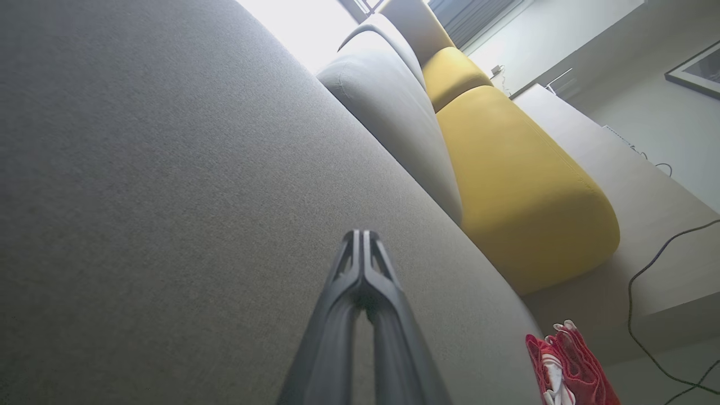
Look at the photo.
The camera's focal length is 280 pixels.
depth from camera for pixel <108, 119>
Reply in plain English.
By my estimate, pixel <108, 119> is 164mm from the camera.
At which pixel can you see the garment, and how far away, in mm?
<568, 365>, 444mm
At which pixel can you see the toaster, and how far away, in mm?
I don't see the toaster anywhere in the frame.
